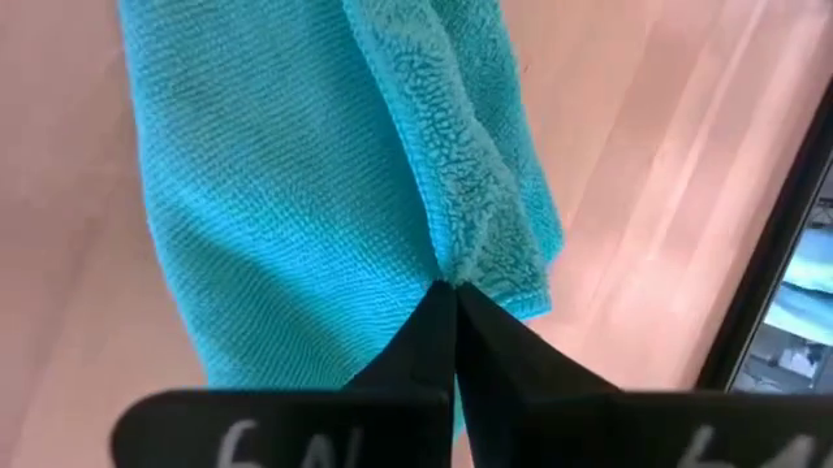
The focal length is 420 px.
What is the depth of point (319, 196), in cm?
12.3
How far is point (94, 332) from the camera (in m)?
0.12
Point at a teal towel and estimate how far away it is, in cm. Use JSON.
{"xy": [453, 254], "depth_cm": 11.8}
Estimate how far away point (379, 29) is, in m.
0.12
